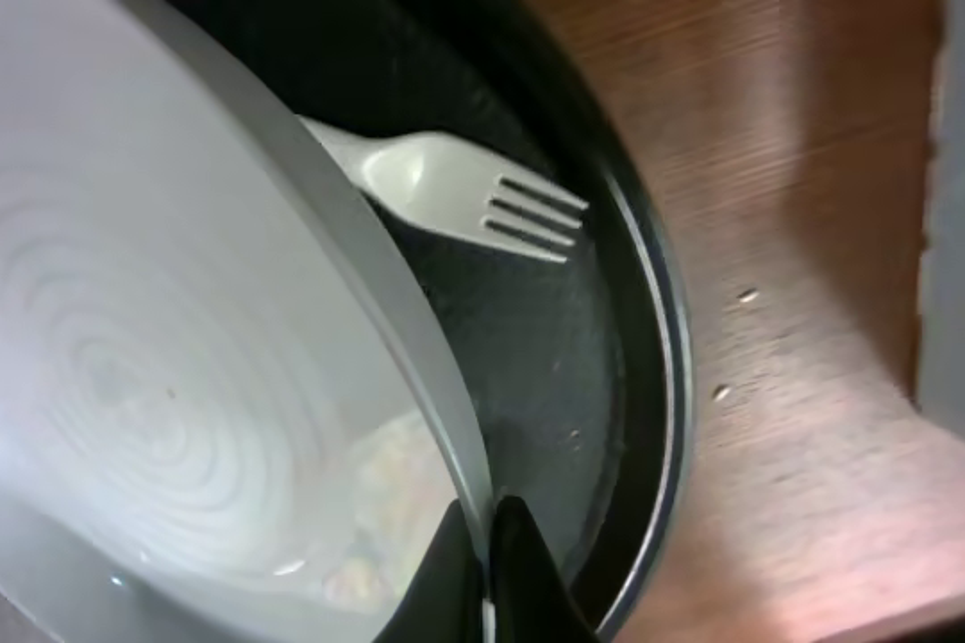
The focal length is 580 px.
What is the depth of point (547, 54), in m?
0.150
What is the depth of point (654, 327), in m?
0.180
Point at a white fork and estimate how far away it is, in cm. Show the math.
Position in the image: (460, 186)
Edge pixels: (422, 228), (457, 138)
Apparent size = sqrt((457 - 422)**2 + (228 - 138)**2) = 97 px
True size ~ 2.6 cm
Depth = focal length * true size / apparent size = 580 * 2.6 / 97 = 15.5 cm
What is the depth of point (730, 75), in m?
0.160
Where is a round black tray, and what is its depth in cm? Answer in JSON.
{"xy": [653, 340], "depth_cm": 18.1}
